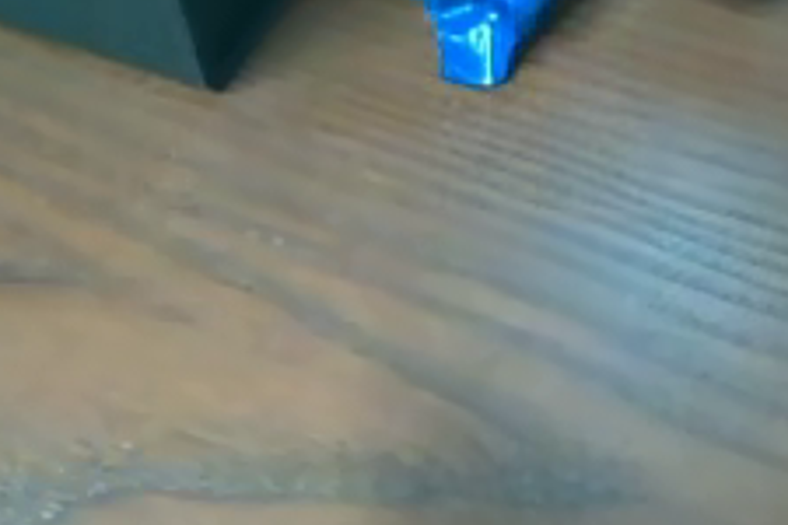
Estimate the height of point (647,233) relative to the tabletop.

0.000 m

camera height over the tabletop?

0.196 m

